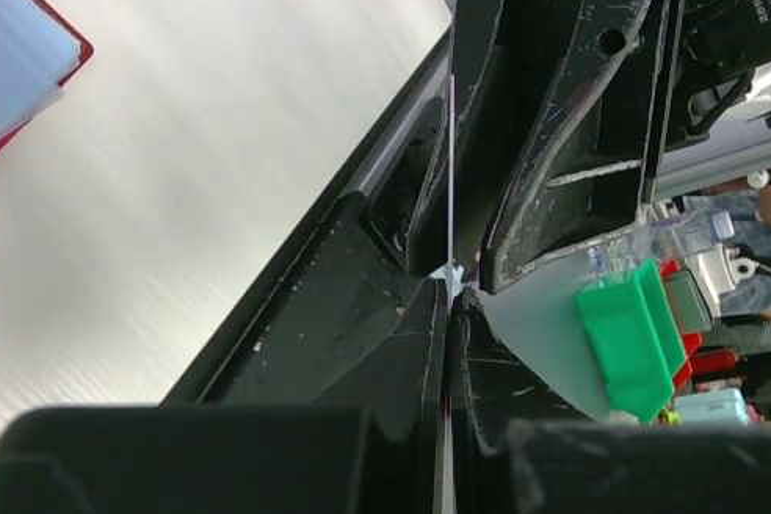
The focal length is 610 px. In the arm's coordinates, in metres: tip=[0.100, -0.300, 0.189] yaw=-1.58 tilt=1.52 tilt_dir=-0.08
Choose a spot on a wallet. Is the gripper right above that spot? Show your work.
Wallet: pixel (7, 49)
Spot straight below the gripper: (68, 420)
Error right in the picture: about -0.080 m
Error up in the picture: about 0.124 m
Picture right, in the arm's axes = (cos(yaw), sin(yaw)) = (cos(-1.58), sin(-1.58)) = (-0.009, -1.000)
Picture up, in the arm's axes = (-sin(yaw), cos(yaw)) = (1.000, -0.009)
Move = error right * picture right + error up * picture up = -0.080 * (-0.009, -1.000) + 0.124 * (1.000, -0.009) = (0.125, 0.079) m
New position = tip + move = (0.100, -0.300) + (0.125, 0.079) = (0.225, -0.221) m
Distance to move = sqrt(0.125^2 + 0.079^2) = 0.148 m
Lined up (within 0.02 m)? 0.148 >= 0.02, so no
